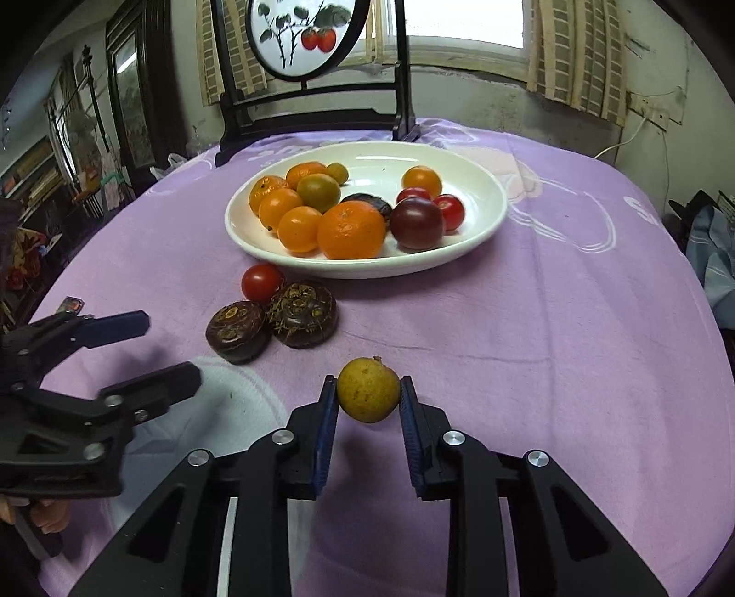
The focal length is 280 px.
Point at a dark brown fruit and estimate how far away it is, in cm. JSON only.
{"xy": [302, 316], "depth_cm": 15.5}
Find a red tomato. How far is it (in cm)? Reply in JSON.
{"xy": [453, 210], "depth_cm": 20.0}
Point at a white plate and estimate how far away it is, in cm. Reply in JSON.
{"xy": [376, 164], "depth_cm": 31.4}
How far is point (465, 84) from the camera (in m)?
0.684
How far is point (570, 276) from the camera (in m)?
0.182
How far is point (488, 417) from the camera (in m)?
0.130
